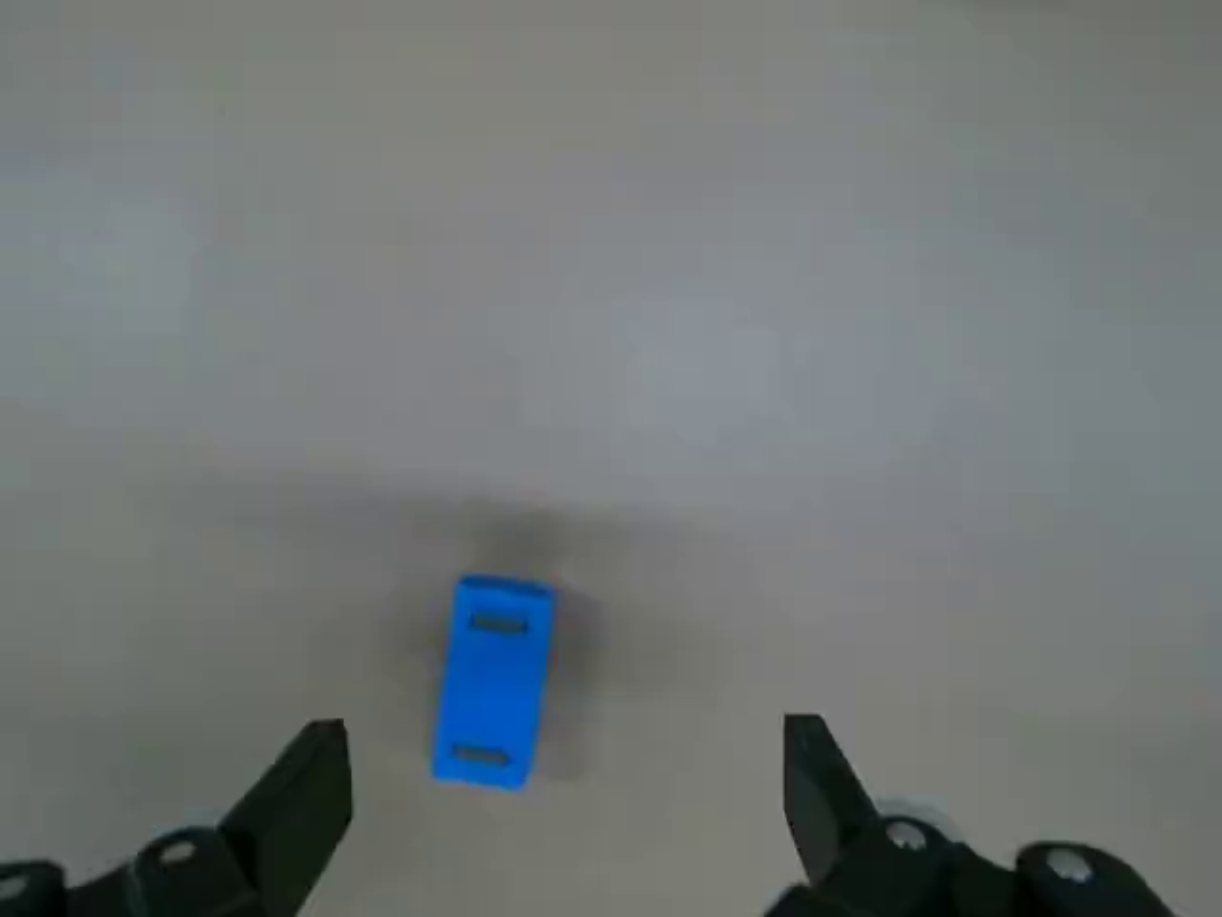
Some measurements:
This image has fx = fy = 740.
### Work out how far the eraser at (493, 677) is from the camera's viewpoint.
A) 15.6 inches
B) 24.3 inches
A

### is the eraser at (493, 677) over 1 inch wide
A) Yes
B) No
A

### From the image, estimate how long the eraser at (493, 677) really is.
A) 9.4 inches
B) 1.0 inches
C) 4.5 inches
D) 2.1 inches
C

